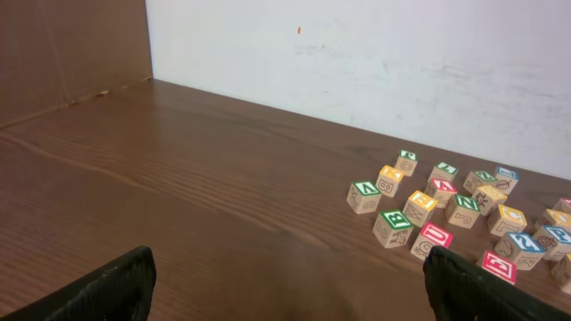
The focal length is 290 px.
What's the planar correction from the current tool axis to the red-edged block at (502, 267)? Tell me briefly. Shift 21.7 cm right and 15.2 cm down.
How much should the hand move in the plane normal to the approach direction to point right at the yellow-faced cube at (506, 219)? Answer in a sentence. It's 27.5 cm right and 15.3 cm down in the gripper's frame.
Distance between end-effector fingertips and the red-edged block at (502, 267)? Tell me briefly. The fingertips are 30.0 cm from the red-edged block at (502, 267).
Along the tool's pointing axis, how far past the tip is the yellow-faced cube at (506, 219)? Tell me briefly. Around 22.2 cm forward.
